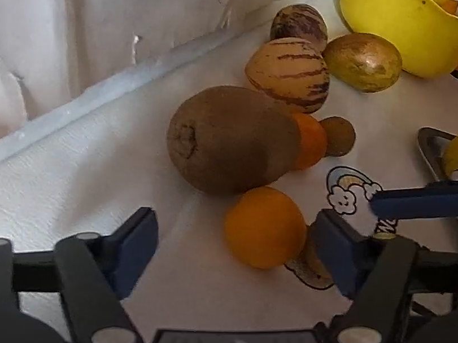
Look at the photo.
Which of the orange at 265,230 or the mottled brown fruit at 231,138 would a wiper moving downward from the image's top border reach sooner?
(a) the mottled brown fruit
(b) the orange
a
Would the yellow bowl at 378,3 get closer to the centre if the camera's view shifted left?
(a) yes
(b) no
b
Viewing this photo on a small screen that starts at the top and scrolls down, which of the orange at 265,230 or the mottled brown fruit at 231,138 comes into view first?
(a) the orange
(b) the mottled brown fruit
b
